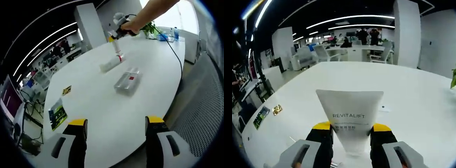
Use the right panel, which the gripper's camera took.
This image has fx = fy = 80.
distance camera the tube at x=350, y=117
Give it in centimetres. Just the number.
8
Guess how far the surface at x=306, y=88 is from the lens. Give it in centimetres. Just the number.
46
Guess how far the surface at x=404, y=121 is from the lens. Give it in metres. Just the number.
0.20
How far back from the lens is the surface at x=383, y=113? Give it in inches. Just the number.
10
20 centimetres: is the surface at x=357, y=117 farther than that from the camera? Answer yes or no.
No.
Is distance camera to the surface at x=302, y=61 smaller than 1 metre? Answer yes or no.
No.
